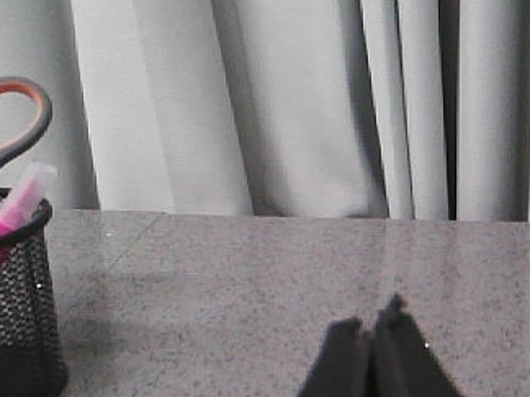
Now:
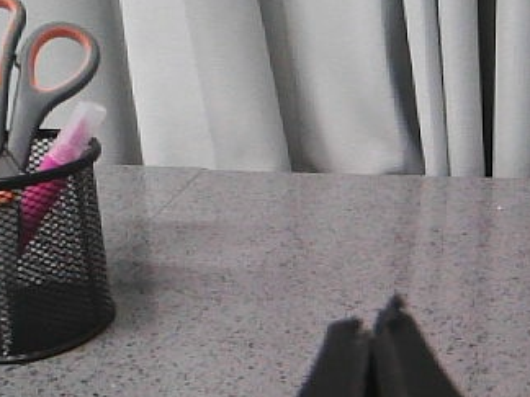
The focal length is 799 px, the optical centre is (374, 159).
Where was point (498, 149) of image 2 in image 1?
[461, 192]
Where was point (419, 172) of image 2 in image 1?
[383, 215]
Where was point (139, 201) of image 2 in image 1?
[95, 251]
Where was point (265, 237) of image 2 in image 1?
[226, 290]
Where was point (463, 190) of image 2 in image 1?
[427, 234]
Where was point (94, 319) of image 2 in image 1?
[44, 387]
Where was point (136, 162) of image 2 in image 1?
[92, 206]
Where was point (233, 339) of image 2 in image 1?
out of view
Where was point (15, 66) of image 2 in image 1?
out of view
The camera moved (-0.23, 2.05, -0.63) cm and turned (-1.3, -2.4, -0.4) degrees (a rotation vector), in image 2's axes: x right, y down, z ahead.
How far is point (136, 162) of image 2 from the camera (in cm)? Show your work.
In image 1: (92, 206)
Lens distortion: small
Without the rotation = (92, 206) rotated by (1.3, 2.4, 0.4) degrees = (129, 185)
Parallax in y = 185 - 162 = 23 px
Pixels from centre = 185 - 159 = 26 px
Depth = (focal length * move down - pixels from centre * move ahead) / parallax = (799 * 2.05 - 26 * (-0.63)) / 23 = (1637.95 - (-16.38)) / 23 = 1654.33 / 23 = 71.9 cm
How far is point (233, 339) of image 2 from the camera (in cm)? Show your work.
In image 1: out of view, so can't triangulate
Depth ≈ 41.7 cm
